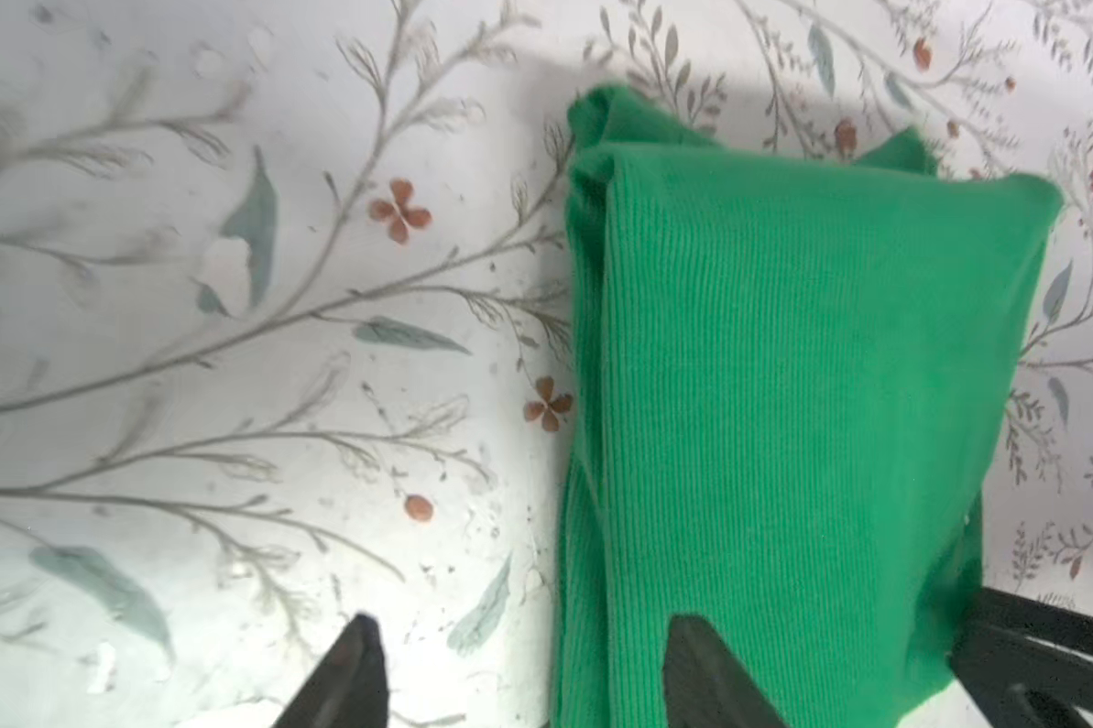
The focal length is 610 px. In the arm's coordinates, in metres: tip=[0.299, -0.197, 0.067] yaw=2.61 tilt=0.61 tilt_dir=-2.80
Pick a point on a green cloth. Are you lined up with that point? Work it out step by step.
Green cloth: pixel (801, 304)
Going straight down, the gripper lands at: (418, 518)
Error right in the image ~ 0.080 m
Error up in the image ~ 0.049 m
Image right, in the arm's axes = (cos(yaw), sin(yaw)) = (cos(2.61), sin(2.61)) = (-0.862, 0.507)
Image up, in the arm's axes = (-sin(yaw), cos(yaw)) = (-0.507, -0.862)
Move = error right * image right + error up * image up = 0.080 * (-0.862, 0.507) + 0.049 * (-0.507, -0.862) = (-0.094, -0.002) m
New position = tip + move = (0.299, -0.197) + (-0.094, -0.002) = (0.205, -0.199) m
Distance to move = sqrt((-0.094)**2 + (-0.002)**2) = 0.094 m
Lined up (within 0.02 m)? 0.094 >= 0.02, so no
